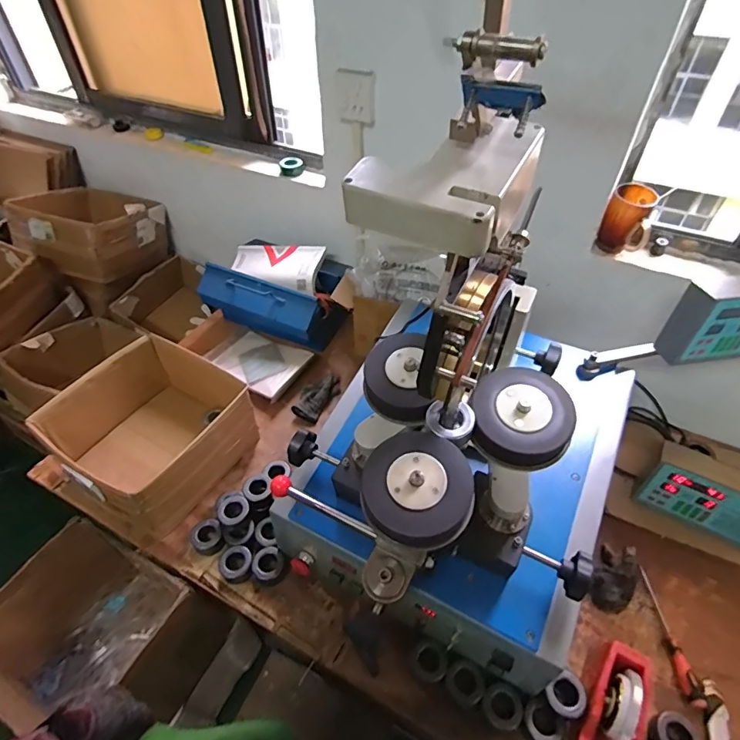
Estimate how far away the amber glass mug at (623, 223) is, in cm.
92.5
